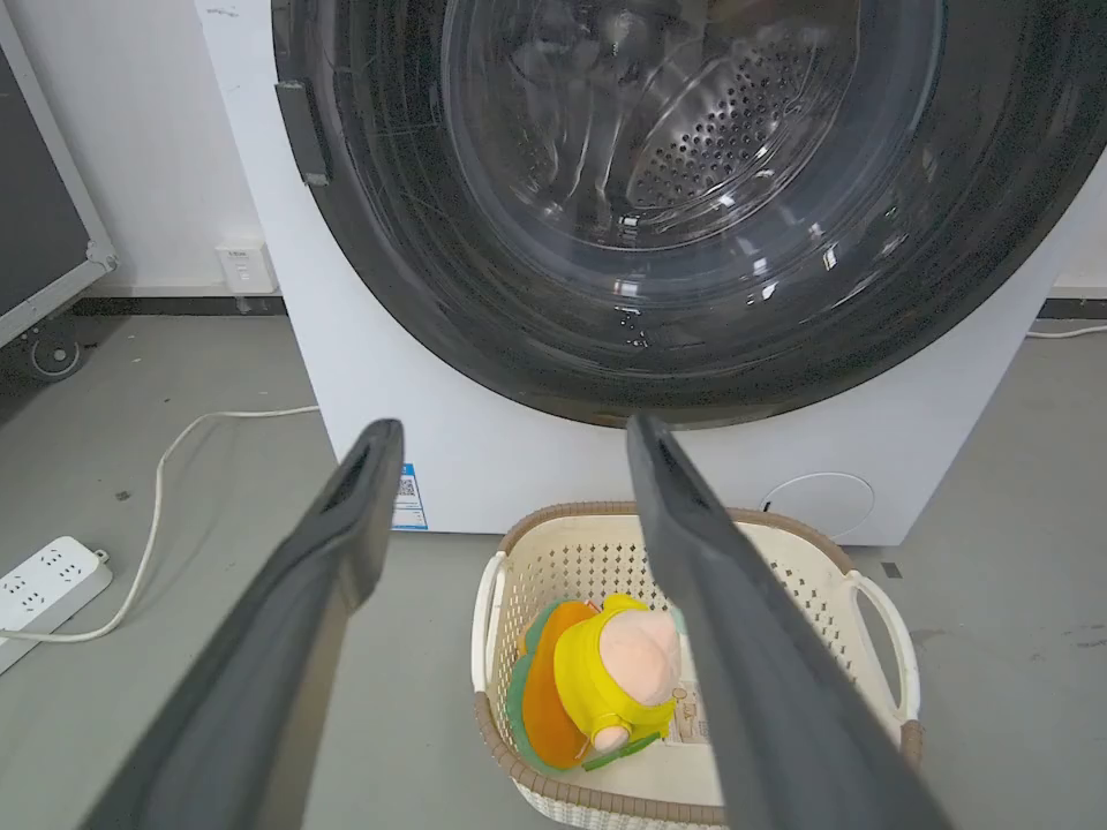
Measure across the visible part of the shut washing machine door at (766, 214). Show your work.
True span: about 47.1 cm
Edges: (322, 214), (1062, 214)
Apparent span = 1062 - 322 = 740 px
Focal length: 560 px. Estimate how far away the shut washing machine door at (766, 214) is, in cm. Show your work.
Depth = focal length * true span / apparent span = 560 * 47.1 / 740 = 35.6 cm
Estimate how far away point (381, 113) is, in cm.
35.9
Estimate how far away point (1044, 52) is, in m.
0.29
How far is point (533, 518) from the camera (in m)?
0.49
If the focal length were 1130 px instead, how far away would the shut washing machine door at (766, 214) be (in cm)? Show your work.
Depth = focal length * true span / apparent span = 1130 * 47.1 / 740 = 71.9 cm
